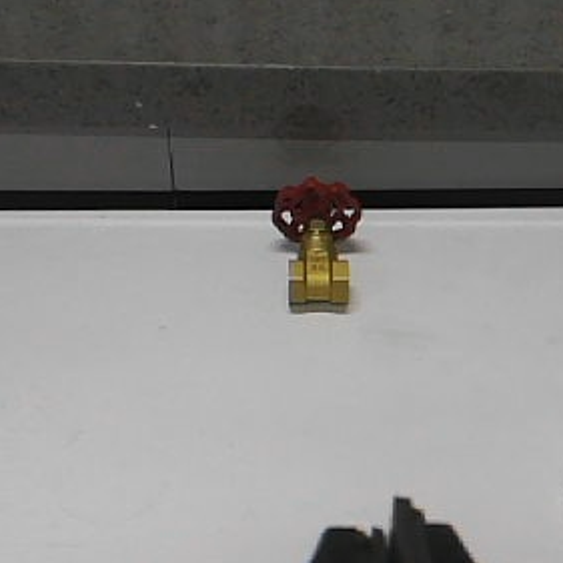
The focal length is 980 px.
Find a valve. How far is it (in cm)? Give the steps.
Location: (313, 213)
Edge pixels: (316, 179), (316, 309)
Span in the image = 309 - 179 = 130 px
Physical span ≈ 7.3 cm
Distance = focal length · physical span / span in the image = 980 · 7.3 / 130 = 55.0 cm
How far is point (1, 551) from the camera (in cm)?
41.1
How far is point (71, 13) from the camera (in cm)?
59.2
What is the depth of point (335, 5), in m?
0.618
